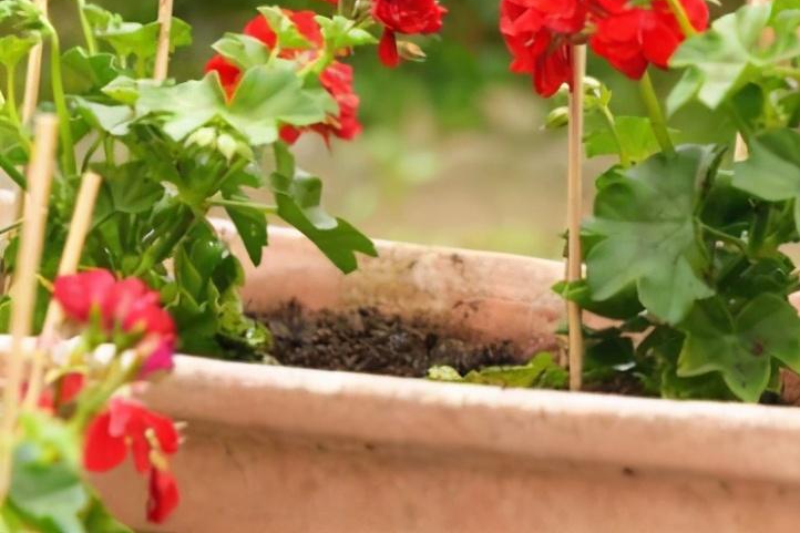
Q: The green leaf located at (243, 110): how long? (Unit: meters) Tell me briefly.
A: Estimated 0.09 m.
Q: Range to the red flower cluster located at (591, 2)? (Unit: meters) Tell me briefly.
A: 1.33 m.
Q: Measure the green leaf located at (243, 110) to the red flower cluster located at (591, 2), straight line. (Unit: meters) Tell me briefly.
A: Looks like 0.18 m.
